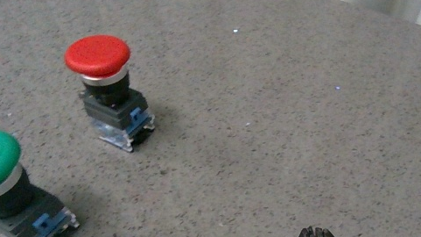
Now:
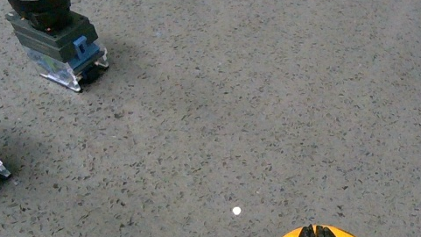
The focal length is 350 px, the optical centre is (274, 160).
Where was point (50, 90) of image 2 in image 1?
[107, 151]
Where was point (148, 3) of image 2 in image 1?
[185, 70]
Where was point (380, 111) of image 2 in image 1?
[389, 164]
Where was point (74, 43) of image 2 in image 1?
[131, 114]
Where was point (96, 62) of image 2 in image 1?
[145, 126]
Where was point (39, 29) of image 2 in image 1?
[105, 105]
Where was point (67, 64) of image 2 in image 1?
[124, 131]
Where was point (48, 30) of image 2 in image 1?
[112, 106]
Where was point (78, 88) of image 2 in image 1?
[130, 148]
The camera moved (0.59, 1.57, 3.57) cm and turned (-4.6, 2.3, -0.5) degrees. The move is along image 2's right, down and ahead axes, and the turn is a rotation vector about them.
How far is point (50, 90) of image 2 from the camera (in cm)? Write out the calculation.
Same point in image 1: (107, 151)
Lens distortion: small
Corrected for the turn = (107, 151) rotated by (4.6, -2.3, 0.5) degrees = (89, 121)
Shift in x = 89 − 50 = 39 px
Pixels from centre = 89 − 274 = -185 px
Depth = (focal length × move right − pixels from centre × move ahead) / shift = (350 × 0.59 − (-185) × 3.57) / 39 = (206.5 − (-660.45)) / 39 = 866.95 / 39 = 22.2 cm
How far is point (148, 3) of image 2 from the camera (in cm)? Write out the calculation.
Same point in image 1: (185, 70)
Lens distortion: small
Corrected for the turn = (185, 70) rotated by (4.6, -2.3, 0.5) degrees = (168, 37)
Shift in y = 37 − 3 = 34 px
Pixels from centre = 37 − 160 = -123 px
Depth = (focal length × move down − pixels from centre × move ahead) / shift = (350 × 1.57 − (-123) × 3.57) / 34 = (549.5 − (-439.11)) / 34 = 988.61 / 34 = 29.1 cm
